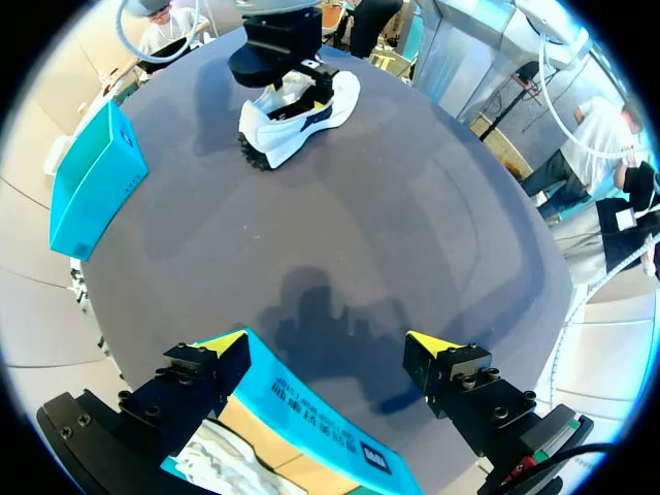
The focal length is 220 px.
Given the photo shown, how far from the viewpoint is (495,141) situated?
139.4cm

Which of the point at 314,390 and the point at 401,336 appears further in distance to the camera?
the point at 401,336

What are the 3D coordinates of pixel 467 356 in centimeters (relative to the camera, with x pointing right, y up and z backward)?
(5.8, -4.3, -6.9)

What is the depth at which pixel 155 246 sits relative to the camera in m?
0.310

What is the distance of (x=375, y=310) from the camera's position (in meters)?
0.305

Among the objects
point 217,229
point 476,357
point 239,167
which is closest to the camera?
point 476,357

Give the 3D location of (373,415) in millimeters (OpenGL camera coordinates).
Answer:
(71, -255, -267)

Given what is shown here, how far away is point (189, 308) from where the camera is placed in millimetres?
291

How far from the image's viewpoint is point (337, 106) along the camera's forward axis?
346 millimetres

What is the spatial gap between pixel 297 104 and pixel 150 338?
506mm

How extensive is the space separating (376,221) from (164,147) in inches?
19.70

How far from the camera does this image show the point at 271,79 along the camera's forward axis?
0.173 meters

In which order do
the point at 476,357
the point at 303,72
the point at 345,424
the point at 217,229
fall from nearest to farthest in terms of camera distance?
the point at 476,357 → the point at 303,72 → the point at 345,424 → the point at 217,229

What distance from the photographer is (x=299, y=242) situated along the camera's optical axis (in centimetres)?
32.2

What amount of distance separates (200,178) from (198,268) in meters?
0.170

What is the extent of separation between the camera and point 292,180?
0.345 m

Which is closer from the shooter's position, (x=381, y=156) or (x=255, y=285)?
(x=255, y=285)

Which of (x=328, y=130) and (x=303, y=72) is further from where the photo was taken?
(x=328, y=130)

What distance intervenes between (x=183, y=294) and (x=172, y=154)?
311 mm

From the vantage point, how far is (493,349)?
0.295 meters

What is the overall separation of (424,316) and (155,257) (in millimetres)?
473

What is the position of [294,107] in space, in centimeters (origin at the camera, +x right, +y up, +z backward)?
(-6.1, 26.3, -33.0)

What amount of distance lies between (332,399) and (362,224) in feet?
0.897
